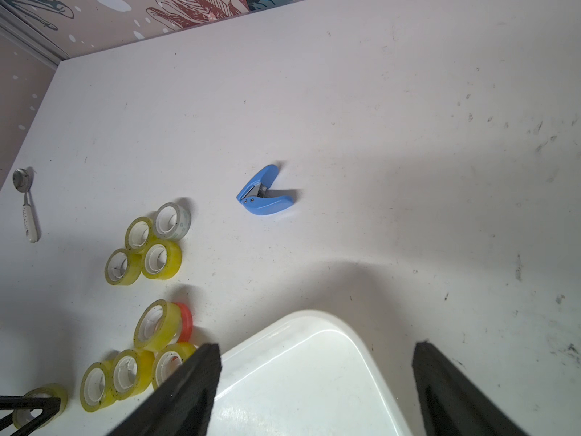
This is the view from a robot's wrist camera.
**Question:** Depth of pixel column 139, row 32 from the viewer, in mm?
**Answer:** 552 millimeters.

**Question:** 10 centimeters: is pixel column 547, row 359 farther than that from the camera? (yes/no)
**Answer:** Yes.

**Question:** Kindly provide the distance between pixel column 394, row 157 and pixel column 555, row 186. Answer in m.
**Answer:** 0.14 meters.

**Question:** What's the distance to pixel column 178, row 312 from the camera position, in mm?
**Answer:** 290 millimeters.

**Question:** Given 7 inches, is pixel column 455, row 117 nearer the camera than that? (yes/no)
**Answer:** No.

